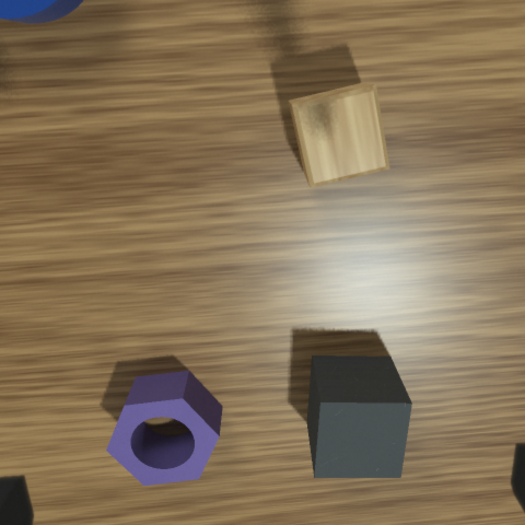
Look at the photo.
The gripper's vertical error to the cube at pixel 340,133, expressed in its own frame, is 4.5cm up.
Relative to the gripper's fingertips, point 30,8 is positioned 6.8cm left, 8.1cm up and 10.6cm forward.
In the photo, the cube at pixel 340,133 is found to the right of the gripper.
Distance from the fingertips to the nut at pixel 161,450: 15.1cm.
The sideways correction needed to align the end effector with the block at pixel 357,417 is 3.2cm right.
